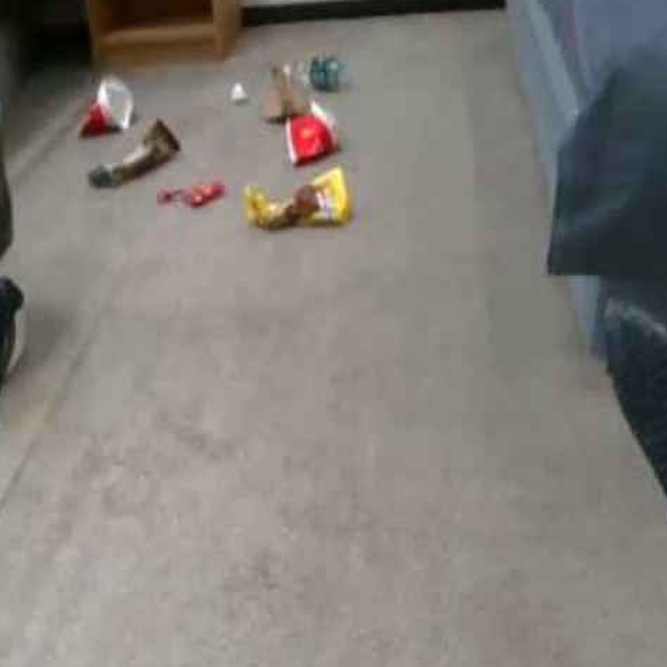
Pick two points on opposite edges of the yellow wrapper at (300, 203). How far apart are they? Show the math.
Physical size ≈ 18.0 cm
Opposite edges: (244, 215), (348, 194)
Size in pixels = √((348 − 244)² + (215 − 194)²) = 106 px
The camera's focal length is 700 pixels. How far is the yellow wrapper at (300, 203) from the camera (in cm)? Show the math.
Depth = focal length × physical size / size in pixels = 700 × 18.0 / 106 = 118.9 cm
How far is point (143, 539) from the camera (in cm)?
71.1
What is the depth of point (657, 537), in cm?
63.6
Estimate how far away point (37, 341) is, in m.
1.01
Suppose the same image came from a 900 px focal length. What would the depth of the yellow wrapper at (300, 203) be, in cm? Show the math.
Depth = focal length × physical size / size in pixels = 900 × 18.0 / 106 = 152.8 cm
